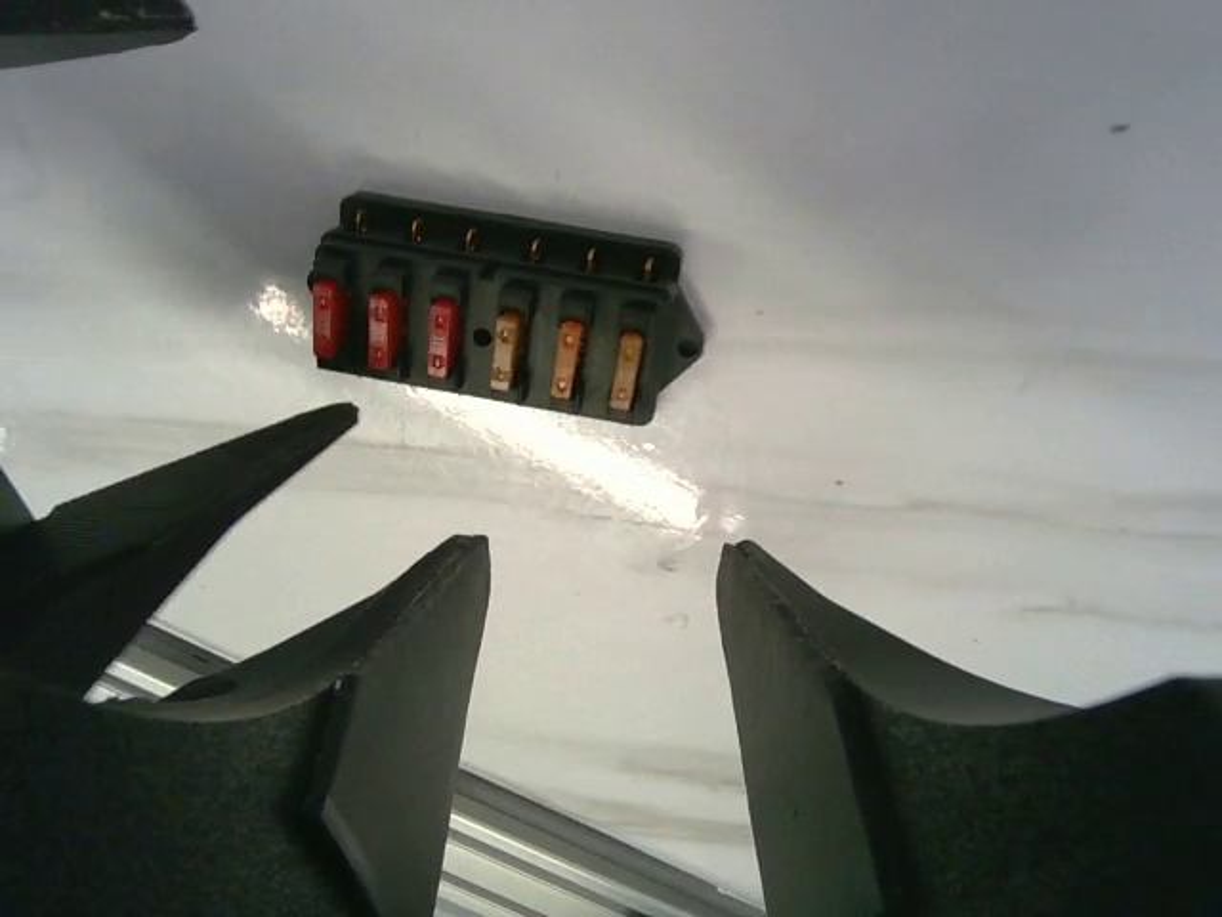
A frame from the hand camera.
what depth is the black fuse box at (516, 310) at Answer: 18.7 cm.
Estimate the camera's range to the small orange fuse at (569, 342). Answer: 18.8 cm.
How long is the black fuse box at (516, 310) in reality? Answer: 10.3 cm.
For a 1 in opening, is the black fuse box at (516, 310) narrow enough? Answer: No.
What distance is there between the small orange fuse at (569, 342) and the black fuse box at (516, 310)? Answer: 1.6 cm.
